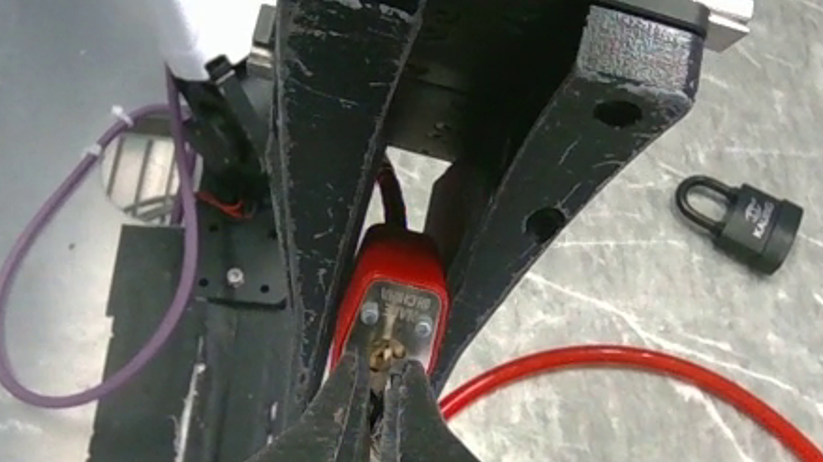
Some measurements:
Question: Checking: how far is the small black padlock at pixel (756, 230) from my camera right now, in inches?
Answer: 23.1 inches

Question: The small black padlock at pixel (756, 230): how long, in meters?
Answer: 0.088 meters

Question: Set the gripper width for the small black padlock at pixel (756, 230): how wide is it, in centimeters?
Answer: 5.3 centimeters

